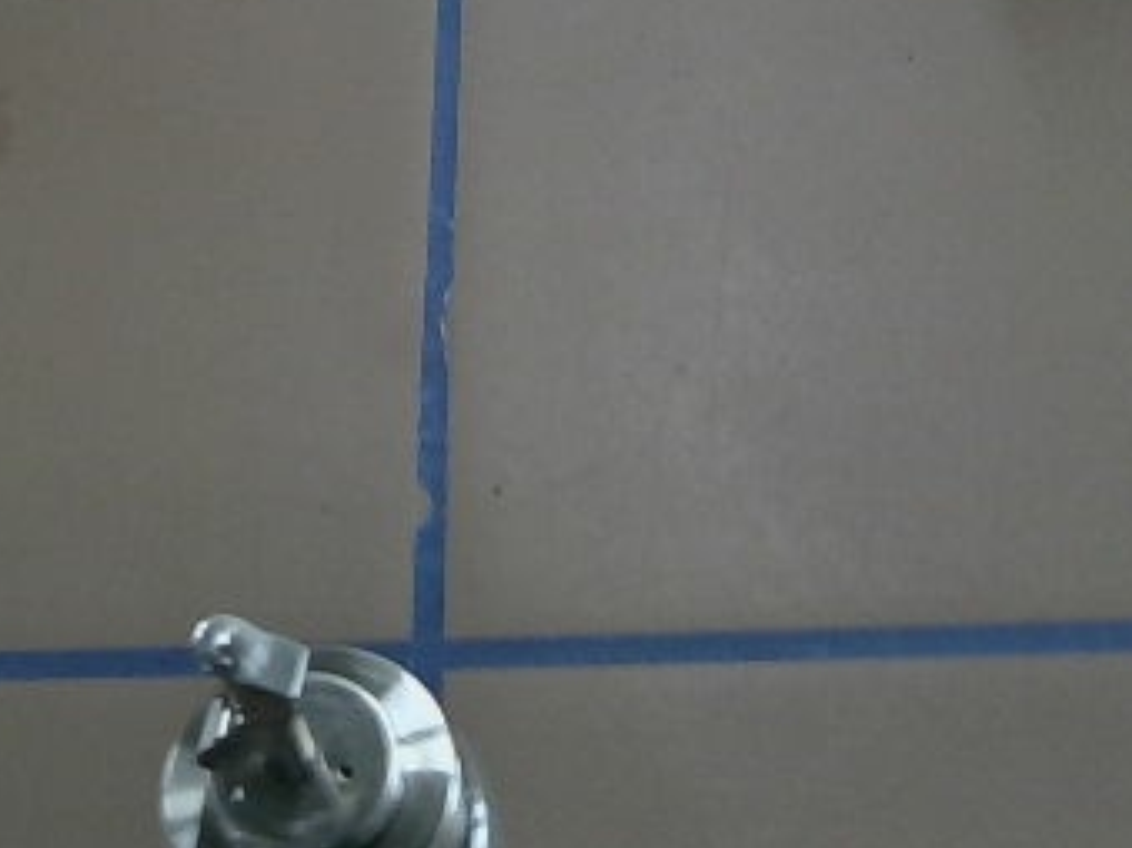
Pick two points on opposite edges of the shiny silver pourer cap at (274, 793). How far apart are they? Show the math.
True size ~ 5.3 cm
Edge pixels: (169, 771), (466, 833)
Apparent size = sqrt((466 - 169)**2 + (833 - 771)**2) = 303 px
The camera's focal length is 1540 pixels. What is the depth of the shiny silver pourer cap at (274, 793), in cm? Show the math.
Depth = focal length * true size / apparent size = 1540 * 5.3 / 303 = 26.9 cm
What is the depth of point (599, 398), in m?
0.502
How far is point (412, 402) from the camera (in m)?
0.512
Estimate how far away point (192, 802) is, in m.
0.265
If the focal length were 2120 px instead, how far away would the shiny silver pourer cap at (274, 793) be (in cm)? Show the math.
Depth = focal length * true size / apparent size = 2120 * 5.3 / 303 = 37.1 cm
